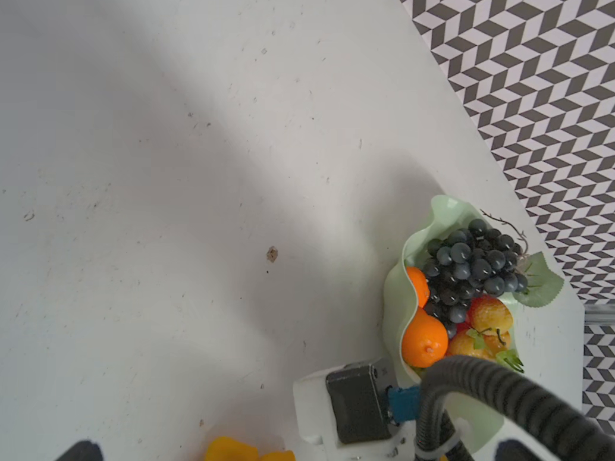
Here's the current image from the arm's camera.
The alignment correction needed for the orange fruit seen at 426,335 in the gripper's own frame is 125 mm to the right and 142 mm down.
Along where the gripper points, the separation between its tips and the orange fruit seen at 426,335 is 196 mm.
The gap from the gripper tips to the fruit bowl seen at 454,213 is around 364 mm.
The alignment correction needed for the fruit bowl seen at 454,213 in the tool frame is 181 mm to the right and 88 mm down.
